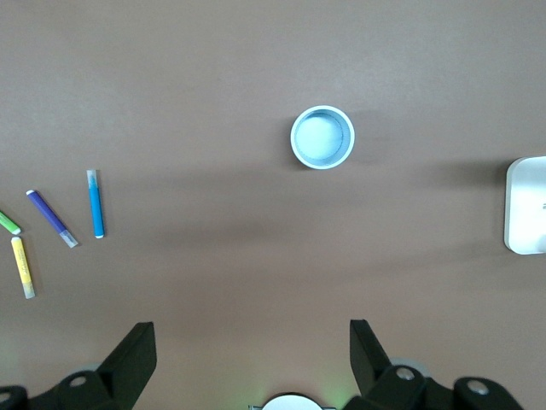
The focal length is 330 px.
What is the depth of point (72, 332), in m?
0.702
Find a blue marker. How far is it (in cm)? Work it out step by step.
Pixel: (96, 203)
Edges: (91, 170), (100, 237)
Apparent span = √((100 − 91)² + (237 − 170)²) = 68 px
Physical span ≈ 12.8 cm
Distance = focal length × physical span ÷ apparent span = 330 × 12.8 ÷ 68 = 62.1 cm
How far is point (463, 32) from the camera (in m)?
0.507
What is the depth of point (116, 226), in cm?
63.2
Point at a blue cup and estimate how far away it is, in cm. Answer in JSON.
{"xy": [322, 137], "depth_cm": 55.9}
